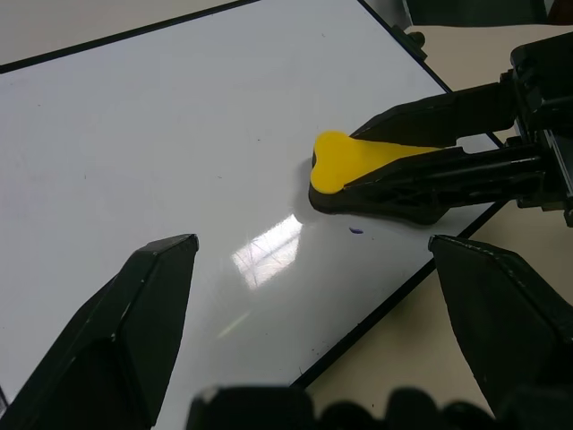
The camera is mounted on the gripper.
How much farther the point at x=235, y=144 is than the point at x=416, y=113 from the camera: 0.028 m.
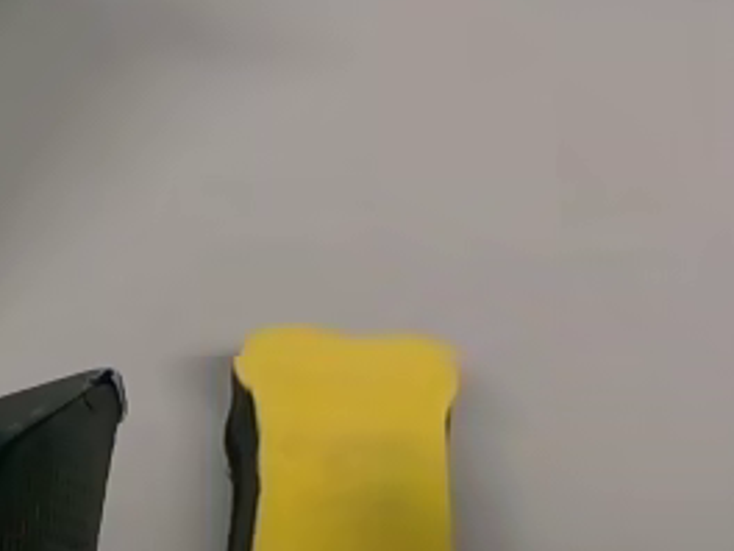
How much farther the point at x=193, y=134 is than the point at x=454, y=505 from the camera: 0.058 m.
